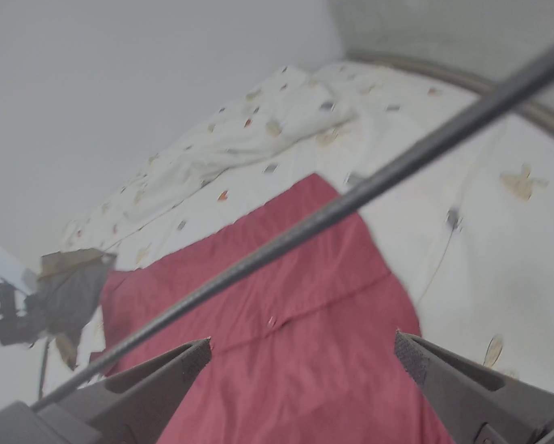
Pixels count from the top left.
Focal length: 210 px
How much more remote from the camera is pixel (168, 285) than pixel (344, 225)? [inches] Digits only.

4.1

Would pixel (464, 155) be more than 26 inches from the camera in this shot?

no

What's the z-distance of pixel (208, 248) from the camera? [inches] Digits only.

15.8

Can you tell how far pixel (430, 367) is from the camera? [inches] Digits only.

2.1

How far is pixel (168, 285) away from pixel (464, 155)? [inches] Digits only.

23.8

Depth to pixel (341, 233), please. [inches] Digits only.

11.2

